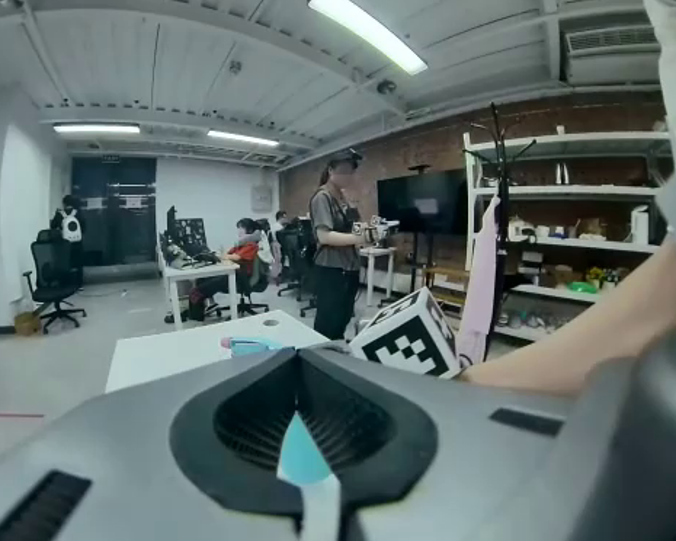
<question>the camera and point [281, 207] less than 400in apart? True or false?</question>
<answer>True</answer>
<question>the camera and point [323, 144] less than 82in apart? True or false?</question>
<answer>False</answer>
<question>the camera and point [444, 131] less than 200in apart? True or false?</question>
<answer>True</answer>
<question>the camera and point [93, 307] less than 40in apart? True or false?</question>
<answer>False</answer>
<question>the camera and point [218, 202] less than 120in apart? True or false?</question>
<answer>False</answer>
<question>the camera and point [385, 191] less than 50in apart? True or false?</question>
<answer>False</answer>
